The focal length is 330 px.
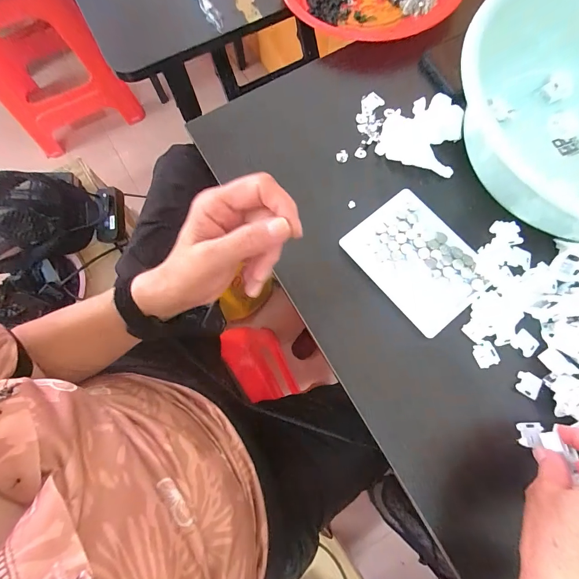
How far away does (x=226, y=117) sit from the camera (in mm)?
391

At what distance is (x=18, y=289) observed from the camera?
59.0 cm

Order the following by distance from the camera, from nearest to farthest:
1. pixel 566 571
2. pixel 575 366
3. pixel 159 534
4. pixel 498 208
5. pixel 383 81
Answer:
pixel 566 571 < pixel 159 534 < pixel 575 366 < pixel 498 208 < pixel 383 81

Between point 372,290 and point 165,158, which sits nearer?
point 372,290

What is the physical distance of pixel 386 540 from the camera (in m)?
0.907

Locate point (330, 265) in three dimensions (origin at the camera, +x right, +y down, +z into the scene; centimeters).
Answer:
(4.2, -2.5, 33.9)

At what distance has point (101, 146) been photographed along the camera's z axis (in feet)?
3.639

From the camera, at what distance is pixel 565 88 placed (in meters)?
0.368

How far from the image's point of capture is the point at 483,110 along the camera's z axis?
0.355 metres

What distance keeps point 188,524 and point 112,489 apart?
0.071m

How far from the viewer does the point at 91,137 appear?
49.43 inches

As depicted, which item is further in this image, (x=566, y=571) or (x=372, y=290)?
(x=372, y=290)

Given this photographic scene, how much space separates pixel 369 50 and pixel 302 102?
10.1 centimetres

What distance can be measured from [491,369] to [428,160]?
22.9cm

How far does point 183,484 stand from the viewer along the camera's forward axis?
27.9cm

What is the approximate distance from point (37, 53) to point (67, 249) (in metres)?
0.876

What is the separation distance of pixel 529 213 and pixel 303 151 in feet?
0.815

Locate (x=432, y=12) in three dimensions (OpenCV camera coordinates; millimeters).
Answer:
(179, -346, 414)

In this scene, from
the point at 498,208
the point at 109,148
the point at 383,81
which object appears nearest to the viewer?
the point at 498,208

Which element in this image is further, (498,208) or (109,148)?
(109,148)

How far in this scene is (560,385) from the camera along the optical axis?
29.5 centimetres

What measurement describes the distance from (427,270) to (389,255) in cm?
4.0

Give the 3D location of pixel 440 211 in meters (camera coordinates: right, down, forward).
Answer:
(0.162, -0.084, 0.354)
